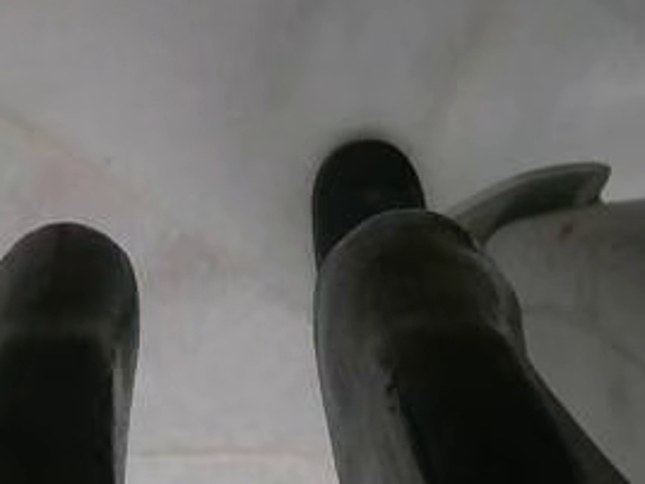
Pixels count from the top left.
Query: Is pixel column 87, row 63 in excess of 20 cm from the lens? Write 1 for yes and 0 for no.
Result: 1
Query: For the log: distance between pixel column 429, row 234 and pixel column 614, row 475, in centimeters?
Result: 3.0
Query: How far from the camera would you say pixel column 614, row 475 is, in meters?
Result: 0.071
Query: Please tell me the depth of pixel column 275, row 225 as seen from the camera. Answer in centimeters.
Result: 60.8
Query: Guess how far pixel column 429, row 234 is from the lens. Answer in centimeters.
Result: 9.5
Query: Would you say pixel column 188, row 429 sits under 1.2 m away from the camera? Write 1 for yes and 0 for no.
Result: 1
